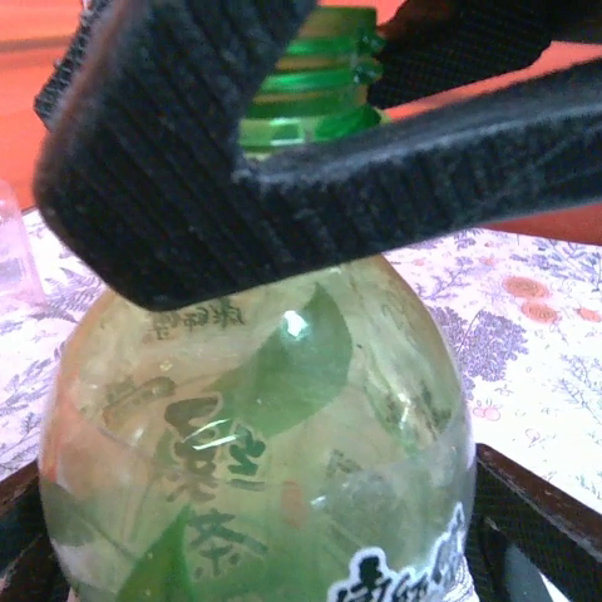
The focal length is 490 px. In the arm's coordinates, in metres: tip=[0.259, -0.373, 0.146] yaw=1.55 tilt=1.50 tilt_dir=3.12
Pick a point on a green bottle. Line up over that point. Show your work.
Green bottle: pixel (261, 425)
Where the gripper would land: below the picture
Error right in the picture ≈ -0.001 m
Error up in the picture ≈ -0.021 m (as if seen from straight overhead; perspective puts the point's pixel above the landing spot)
Picture right, in the arm's axes = (cos(yaw), sin(yaw)) = (cos(1.55), sin(1.55)) = (0.021, 1.000)
Picture up, in the arm's axes = (-sin(yaw), cos(yaw)) = (-1.000, 0.021)
Move = error right × picture right + error up × picture up = -0.001 × (0.021, 1.000) + (-0.021) × (-1.000, 0.021) = (0.021, -0.001) m
New position = tip + move = (0.259, -0.373) + (0.021, -0.001) = (0.280, -0.374) m
Distance to move = √(0.021² + (-0.001)²) = 0.021 m
Lined up already (within 0.02 m)? 0.021 ≥ 0.02, so no
